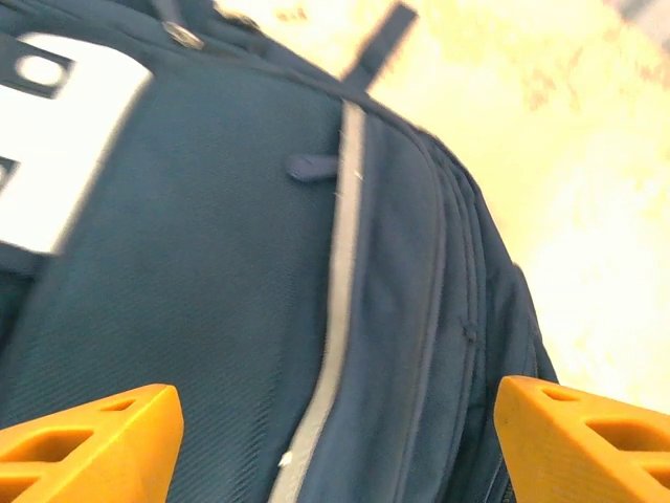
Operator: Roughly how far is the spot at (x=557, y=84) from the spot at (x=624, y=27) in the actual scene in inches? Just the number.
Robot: 5.9
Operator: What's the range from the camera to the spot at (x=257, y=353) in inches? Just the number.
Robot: 7.0
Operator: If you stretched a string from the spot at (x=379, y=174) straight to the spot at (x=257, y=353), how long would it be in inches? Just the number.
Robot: 4.0
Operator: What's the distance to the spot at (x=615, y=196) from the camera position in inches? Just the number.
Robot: 13.6
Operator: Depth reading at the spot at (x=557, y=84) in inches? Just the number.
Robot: 15.0
